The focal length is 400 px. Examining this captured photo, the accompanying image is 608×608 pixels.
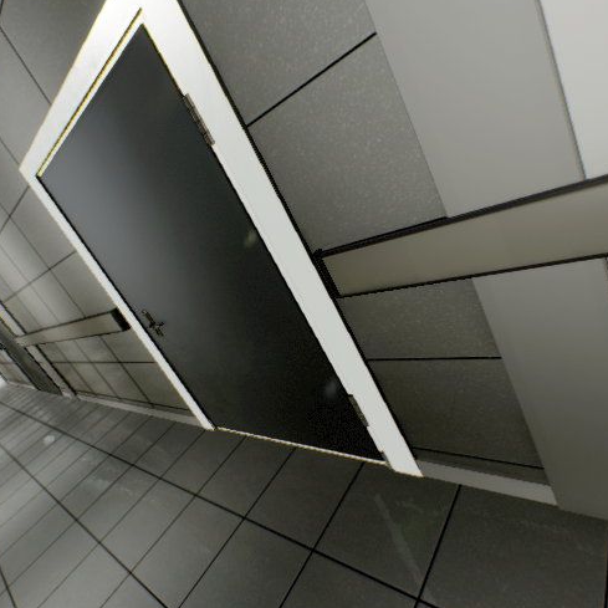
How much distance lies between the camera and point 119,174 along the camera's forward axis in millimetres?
1841

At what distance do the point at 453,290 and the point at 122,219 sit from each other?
1688mm

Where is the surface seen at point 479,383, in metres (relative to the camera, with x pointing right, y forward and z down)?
(0.59, 1.37, 0.27)

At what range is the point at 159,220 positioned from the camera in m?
1.87

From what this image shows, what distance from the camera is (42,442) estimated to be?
15.2 feet

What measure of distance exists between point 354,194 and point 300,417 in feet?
4.43

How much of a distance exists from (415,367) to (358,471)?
81 centimetres

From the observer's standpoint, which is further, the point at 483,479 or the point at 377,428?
the point at 377,428

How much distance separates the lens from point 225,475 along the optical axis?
248 centimetres

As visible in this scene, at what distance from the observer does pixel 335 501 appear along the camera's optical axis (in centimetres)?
192

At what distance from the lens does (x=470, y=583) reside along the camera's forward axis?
4.49 feet

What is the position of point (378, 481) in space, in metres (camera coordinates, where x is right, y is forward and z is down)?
(0.35, 1.90, 0.84)

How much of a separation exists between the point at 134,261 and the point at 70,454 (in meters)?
2.80

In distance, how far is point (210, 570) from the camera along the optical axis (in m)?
1.90

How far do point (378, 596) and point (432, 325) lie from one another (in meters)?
1.01

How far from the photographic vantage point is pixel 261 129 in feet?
4.20

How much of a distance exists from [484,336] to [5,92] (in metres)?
2.59

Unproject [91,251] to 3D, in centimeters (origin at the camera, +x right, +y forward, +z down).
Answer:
(-138, 252, -34)

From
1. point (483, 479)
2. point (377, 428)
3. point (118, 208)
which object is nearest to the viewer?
point (483, 479)

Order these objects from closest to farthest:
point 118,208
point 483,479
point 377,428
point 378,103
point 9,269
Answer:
point 378,103
point 483,479
point 377,428
point 118,208
point 9,269

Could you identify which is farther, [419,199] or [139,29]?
[139,29]

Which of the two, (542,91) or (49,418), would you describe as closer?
(542,91)

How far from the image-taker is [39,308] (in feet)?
13.4
